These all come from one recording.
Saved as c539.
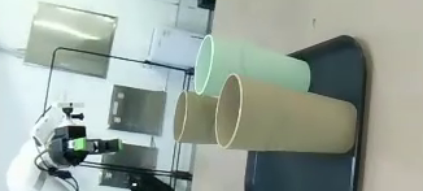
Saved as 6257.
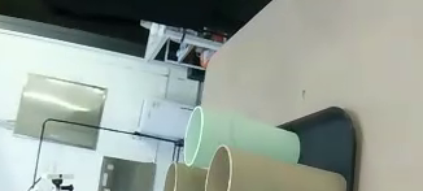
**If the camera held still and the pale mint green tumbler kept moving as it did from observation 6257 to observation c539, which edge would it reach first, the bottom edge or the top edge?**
the top edge

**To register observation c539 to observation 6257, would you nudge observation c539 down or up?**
down

